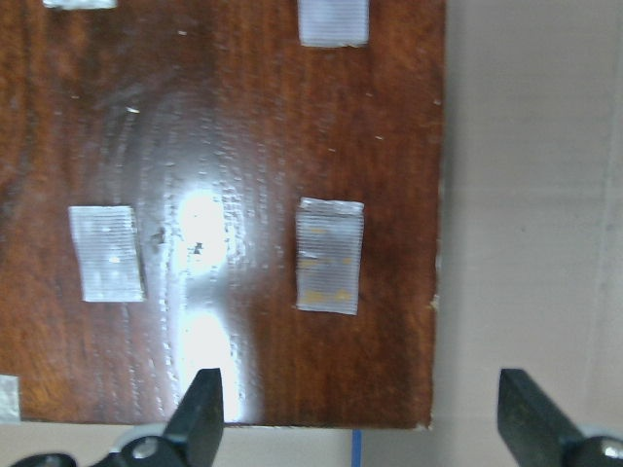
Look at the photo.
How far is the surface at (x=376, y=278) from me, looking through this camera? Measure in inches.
9.3 in
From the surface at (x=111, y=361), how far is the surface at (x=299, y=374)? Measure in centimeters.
10.4 cm
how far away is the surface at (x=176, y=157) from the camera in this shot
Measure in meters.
0.228 m
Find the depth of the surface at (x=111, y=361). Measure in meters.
0.249 m
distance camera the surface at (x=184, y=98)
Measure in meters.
0.223 m
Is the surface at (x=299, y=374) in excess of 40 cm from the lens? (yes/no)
no
